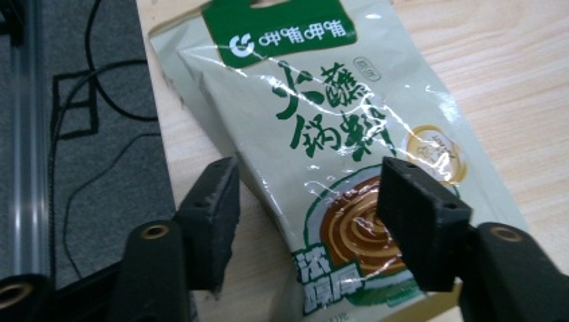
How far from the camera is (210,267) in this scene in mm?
68

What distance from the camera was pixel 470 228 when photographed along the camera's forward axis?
0.070m

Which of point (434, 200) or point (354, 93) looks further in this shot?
point (354, 93)

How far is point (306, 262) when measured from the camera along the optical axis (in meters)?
0.104

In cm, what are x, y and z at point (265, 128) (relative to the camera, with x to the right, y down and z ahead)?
(-0.9, -1.5, 12.8)

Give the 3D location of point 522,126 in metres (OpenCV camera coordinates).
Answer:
(0.122, -0.018, 0.148)

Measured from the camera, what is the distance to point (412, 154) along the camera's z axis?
133mm

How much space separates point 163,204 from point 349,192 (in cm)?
75.0

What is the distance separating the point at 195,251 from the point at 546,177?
168 mm

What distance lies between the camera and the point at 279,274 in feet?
0.417

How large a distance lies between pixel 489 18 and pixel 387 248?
0.489 ft

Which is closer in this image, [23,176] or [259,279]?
[259,279]

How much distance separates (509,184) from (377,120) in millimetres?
72

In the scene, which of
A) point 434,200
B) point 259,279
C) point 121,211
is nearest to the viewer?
point 434,200

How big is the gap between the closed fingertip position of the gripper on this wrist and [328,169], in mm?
13

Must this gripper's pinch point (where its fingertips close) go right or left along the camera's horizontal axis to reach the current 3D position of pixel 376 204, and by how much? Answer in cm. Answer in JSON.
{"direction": "right", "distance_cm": 2.7}

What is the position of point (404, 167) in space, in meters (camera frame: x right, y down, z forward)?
(0.037, 0.002, 0.089)

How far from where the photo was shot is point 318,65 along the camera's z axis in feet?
0.475

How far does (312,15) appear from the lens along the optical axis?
156mm

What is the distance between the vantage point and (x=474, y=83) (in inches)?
6.05

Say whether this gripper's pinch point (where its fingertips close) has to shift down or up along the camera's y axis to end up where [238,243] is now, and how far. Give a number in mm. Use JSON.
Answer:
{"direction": "down", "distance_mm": 29}

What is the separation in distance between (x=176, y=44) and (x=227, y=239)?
0.354 feet

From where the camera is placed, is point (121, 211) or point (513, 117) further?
point (121, 211)

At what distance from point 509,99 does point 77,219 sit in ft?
3.001

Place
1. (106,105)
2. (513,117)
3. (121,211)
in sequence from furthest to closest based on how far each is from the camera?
(106,105) > (121,211) > (513,117)

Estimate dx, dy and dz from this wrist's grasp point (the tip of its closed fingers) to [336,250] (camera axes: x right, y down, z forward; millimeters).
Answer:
(9, 25, -6)

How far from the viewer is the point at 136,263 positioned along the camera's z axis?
55mm
